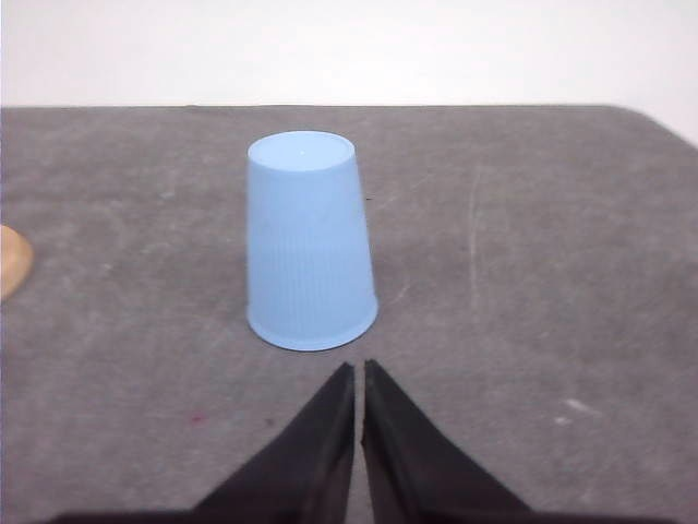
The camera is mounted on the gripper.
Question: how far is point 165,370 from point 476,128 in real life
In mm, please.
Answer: Roughly 473 millimeters in a straight line.

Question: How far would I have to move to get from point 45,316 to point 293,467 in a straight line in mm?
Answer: Somewhere around 311 millimeters.

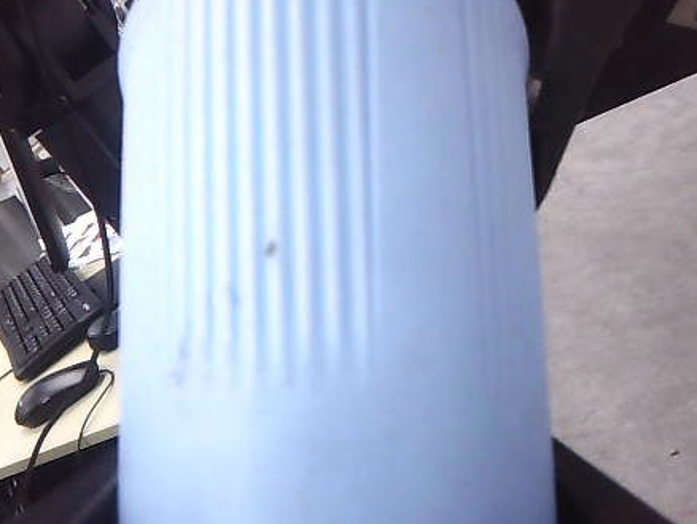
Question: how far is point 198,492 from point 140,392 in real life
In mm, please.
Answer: Roughly 15 millimeters in a straight line.

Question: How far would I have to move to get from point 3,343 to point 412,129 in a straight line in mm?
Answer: Somewhere around 1144 millimeters.

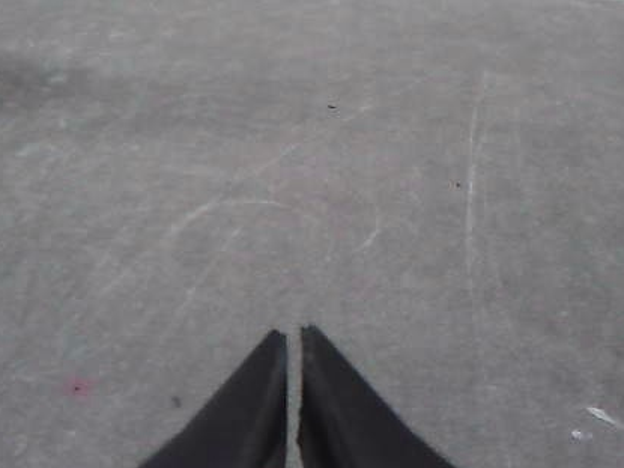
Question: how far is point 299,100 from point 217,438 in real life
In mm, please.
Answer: Roughly 390 millimeters in a straight line.

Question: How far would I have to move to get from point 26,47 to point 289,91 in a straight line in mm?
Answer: Somewhere around 198 millimeters.

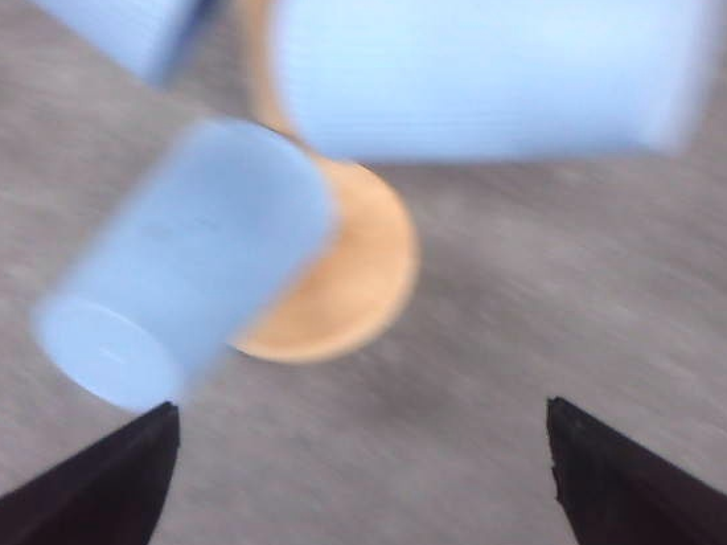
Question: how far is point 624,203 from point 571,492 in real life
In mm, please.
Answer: Roughly 356 millimeters in a straight line.

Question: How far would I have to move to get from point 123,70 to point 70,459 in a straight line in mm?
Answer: Somewhere around 419 millimeters.

